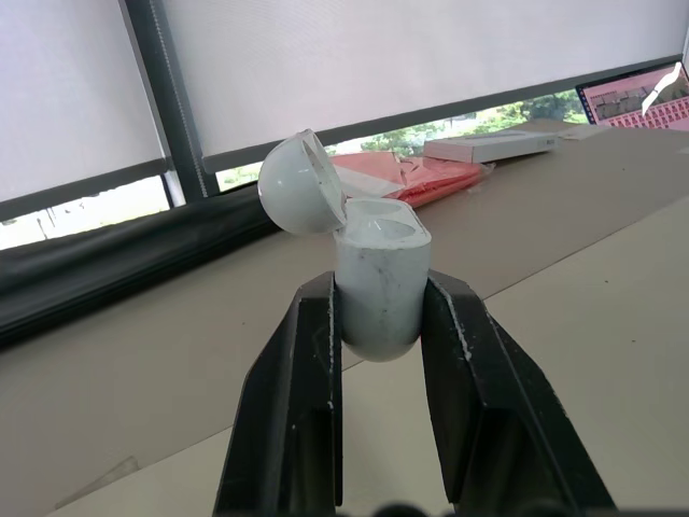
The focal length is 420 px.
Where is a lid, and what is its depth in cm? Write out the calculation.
Pixel: (299, 189)
Edges: (278, 145), (321, 232)
Size in pixels = √((321 - 278)² + (232 - 145)²) = 97 px
True size ≈ 1.9 cm
Distance = focal length · true size / size in pixels = 420 · 1.9 / 97 = 8.2 cm
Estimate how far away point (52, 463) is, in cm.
21.6
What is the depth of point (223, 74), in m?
0.67
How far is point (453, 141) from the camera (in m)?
0.56
